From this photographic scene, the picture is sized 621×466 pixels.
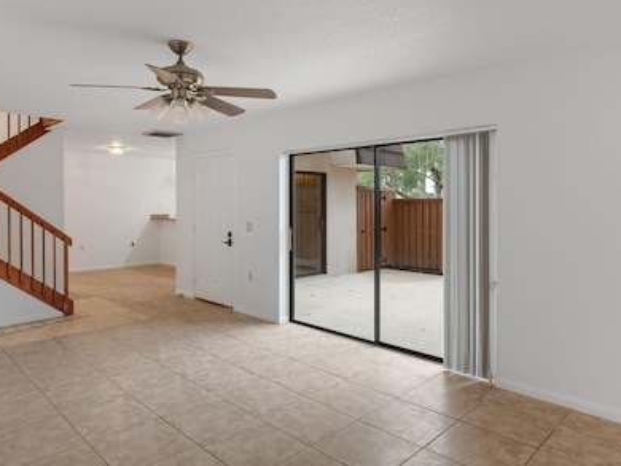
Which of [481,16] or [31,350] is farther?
[31,350]

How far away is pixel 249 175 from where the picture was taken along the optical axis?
5.47 meters

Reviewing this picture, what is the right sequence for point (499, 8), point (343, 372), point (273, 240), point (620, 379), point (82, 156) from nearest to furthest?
point (499, 8) → point (620, 379) → point (343, 372) → point (273, 240) → point (82, 156)

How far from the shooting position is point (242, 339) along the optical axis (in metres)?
4.61

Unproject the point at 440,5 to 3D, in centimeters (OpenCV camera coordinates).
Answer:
(70, -124, 239)

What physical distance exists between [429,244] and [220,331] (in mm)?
4172

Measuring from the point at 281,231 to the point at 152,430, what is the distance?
2764 millimetres

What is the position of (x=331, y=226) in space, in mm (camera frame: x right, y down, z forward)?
(334, -124, 7412)

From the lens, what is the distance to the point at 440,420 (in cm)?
300

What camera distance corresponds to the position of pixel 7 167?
5.34m

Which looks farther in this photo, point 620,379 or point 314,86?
point 314,86

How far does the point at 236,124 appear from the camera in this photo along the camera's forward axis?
18.1 ft

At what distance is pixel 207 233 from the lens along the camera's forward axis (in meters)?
6.22

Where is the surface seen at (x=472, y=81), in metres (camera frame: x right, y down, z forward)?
(1.27, -1.21, 3.53)

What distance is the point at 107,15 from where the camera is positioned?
7.80 feet

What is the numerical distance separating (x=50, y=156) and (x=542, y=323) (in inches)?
232

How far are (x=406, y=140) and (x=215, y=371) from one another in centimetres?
261

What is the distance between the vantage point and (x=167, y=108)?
280 cm

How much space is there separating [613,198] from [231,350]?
3296mm

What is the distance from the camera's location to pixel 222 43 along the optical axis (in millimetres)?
2845

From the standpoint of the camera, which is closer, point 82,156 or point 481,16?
point 481,16

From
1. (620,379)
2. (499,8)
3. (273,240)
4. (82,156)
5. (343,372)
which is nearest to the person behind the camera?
(499,8)

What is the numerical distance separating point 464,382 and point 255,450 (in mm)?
1849
